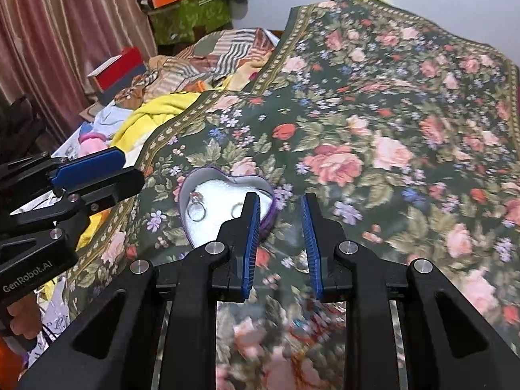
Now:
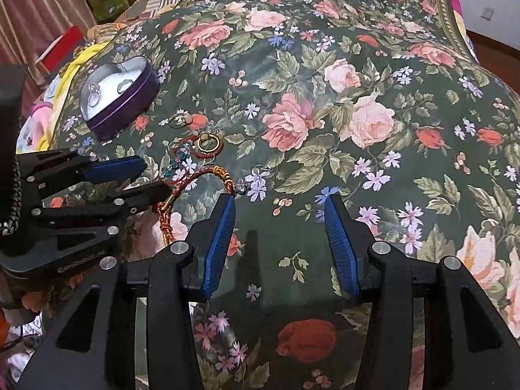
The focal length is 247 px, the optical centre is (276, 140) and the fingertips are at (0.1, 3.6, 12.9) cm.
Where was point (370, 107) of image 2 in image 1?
[478, 282]
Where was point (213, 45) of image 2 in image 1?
[347, 186]
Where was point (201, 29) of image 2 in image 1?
[327, 152]
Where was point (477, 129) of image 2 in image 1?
out of view
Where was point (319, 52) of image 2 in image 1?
[444, 214]
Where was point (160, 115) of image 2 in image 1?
[282, 253]
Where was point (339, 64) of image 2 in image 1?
[459, 229]
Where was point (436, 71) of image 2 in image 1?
out of view
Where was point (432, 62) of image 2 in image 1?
out of view
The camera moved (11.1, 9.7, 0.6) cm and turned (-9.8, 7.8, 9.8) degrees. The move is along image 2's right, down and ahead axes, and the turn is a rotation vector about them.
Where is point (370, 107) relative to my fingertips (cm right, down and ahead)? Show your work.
In image 1: (478, 282)
Lens distortion: too large to triangulate
Depth by eye ≈ 17.8 cm
Right of the camera ≈ 7.1 cm
Down from the camera ≈ -2.5 cm
From the fingertips = (right, down, depth) - fingertips = (7.1, -2.5, 17.8) - (0.1, 3.6, 12.9) = (7.0, -6.1, 4.9) cm
Between the fingers? no
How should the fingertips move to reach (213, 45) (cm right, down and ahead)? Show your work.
In image 1: (347, 186)
Lens distortion: too large to triangulate
Depth by eye ≈ 24.9 cm
Right of the camera ≈ -6.9 cm
Down from the camera ≈ -10.3 cm
From the fingertips = (right, down, depth) - fingertips = (-6.9, -10.3, 24.9) - (0.1, 3.6, 12.9) = (-7.0, -13.9, 12.0) cm
Between the fingers? no
